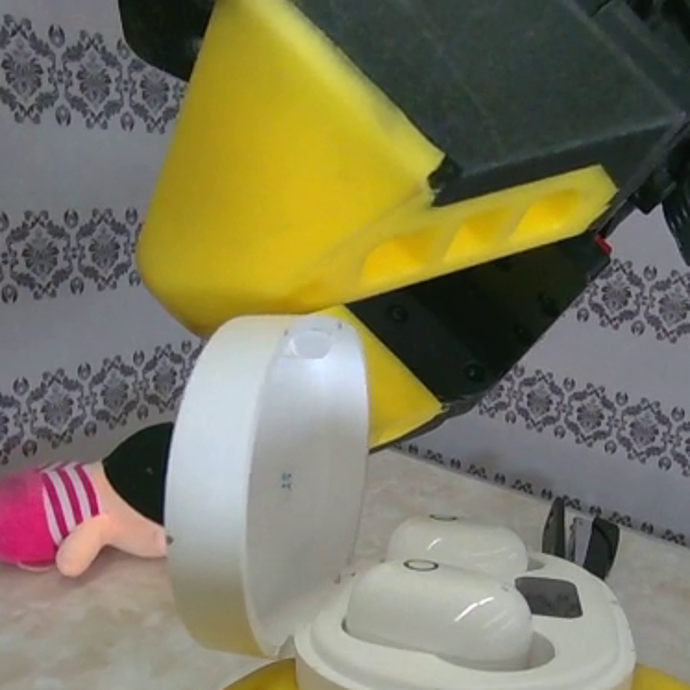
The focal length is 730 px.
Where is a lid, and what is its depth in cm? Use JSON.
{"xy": [269, 457], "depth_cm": 7.3}
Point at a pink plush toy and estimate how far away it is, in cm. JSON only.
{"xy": [58, 513], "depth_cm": 51.9}
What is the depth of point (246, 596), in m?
0.071
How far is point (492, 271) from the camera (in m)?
0.172
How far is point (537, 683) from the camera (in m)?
0.071
